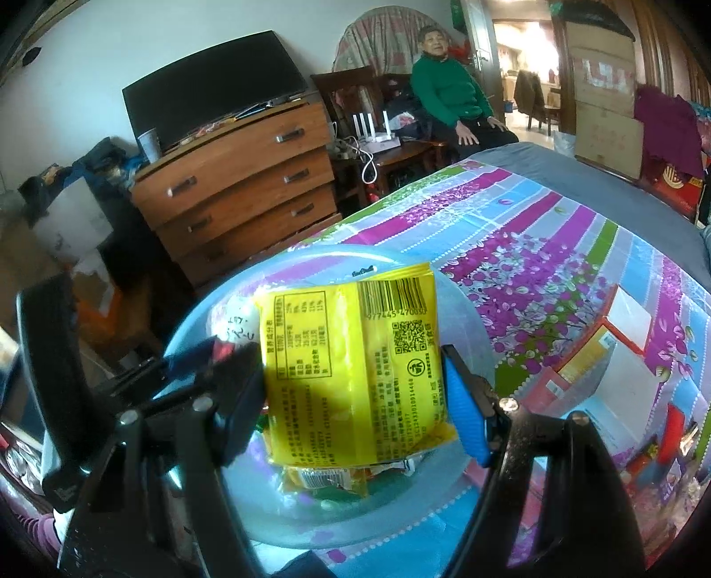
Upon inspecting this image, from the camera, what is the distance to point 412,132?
1.409 m

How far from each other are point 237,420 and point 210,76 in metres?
1.404

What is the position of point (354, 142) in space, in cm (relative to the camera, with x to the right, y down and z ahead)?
(1.9, -70.6, 125.8)

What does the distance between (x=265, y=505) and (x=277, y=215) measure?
1090 millimetres

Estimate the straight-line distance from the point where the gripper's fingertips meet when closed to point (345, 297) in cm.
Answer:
3.6

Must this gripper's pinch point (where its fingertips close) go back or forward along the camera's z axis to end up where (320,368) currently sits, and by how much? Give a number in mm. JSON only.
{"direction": "back", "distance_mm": 27}

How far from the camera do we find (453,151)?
1.343m

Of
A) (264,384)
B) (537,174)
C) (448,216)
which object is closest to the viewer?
(264,384)

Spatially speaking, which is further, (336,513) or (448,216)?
(448,216)

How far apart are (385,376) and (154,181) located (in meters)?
0.984

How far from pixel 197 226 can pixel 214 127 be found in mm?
401

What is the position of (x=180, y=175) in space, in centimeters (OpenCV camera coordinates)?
(-58.4, -36.5, 75.2)

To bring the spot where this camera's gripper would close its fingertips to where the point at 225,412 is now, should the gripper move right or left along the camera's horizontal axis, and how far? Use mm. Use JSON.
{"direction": "left", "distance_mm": 39}

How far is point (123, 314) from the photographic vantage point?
706 mm

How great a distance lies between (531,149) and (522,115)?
3.410 m

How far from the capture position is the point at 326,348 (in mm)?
104

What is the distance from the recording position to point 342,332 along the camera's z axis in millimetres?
106

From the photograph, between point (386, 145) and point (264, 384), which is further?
point (386, 145)

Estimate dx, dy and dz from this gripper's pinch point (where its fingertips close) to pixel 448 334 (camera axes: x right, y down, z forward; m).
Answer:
(0.094, 0.014, 0.122)

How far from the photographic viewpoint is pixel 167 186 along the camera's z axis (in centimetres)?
74.0

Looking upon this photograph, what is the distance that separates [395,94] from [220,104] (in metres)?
1.179

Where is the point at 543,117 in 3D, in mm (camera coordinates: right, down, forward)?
(2758, -2370, 2640)

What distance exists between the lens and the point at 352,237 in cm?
60.2

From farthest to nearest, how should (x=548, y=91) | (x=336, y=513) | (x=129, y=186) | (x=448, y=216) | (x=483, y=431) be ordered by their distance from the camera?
(x=548, y=91)
(x=129, y=186)
(x=448, y=216)
(x=336, y=513)
(x=483, y=431)

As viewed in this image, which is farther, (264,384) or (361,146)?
(361,146)

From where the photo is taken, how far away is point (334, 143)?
50.19 inches

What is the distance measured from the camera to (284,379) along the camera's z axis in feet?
0.332
